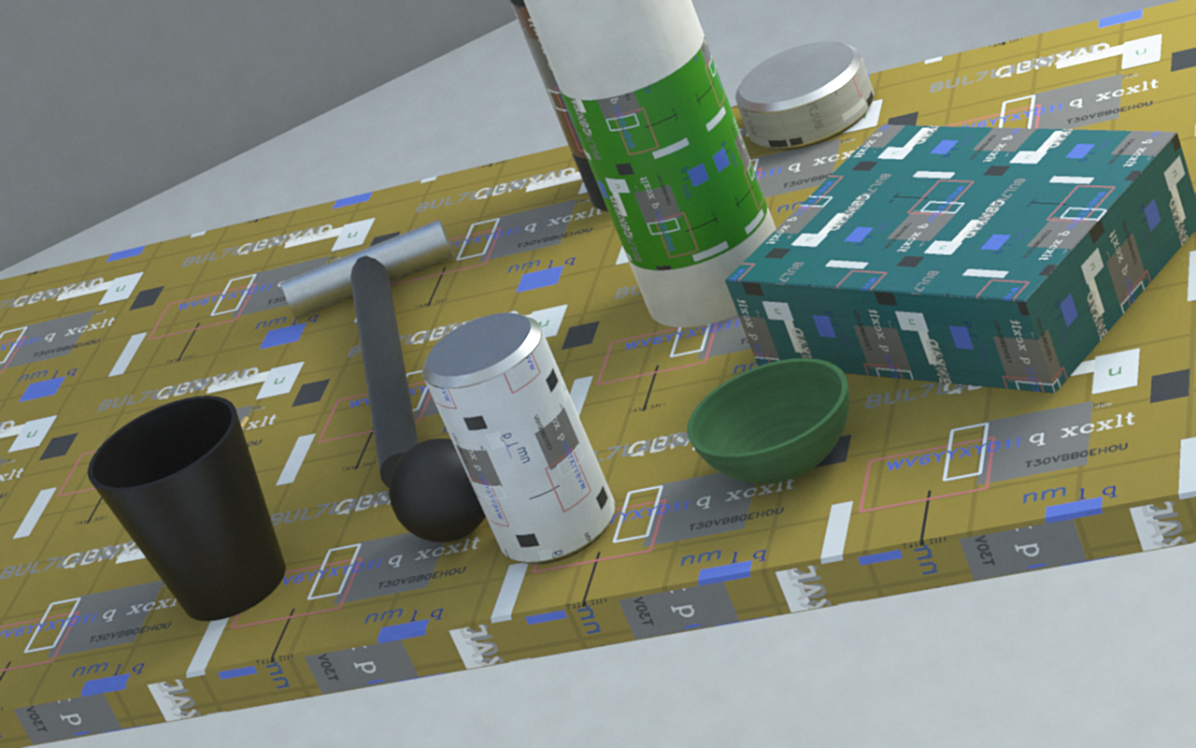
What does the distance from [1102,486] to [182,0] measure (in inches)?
110.38

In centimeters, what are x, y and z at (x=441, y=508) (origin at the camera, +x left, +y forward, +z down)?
(8.4, 159.5, 7.2)

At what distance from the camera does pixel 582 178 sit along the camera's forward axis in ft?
6.280

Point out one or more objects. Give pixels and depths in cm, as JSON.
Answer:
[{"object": "ball", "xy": [434, 493], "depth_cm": 159.4}, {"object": "can", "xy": [804, 95], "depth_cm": 186.9}]

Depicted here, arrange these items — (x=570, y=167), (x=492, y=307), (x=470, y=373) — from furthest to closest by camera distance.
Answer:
(x=570, y=167) → (x=492, y=307) → (x=470, y=373)

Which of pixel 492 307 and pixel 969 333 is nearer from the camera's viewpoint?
pixel 969 333

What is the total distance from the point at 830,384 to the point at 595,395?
18.1 centimetres

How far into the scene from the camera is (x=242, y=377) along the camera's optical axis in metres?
1.893

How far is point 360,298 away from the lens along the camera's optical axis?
1872 mm

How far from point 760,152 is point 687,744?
0.876 metres

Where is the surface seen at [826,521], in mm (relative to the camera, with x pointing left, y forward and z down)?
(-116, 1516, 75)

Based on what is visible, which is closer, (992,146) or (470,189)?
(992,146)

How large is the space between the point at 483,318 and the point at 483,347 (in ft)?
0.105

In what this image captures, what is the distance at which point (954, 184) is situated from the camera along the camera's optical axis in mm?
1646

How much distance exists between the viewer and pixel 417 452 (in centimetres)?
160.8

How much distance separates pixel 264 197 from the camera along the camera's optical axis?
4.024m

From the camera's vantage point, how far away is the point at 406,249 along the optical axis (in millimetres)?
1917

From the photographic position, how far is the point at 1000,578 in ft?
8.821
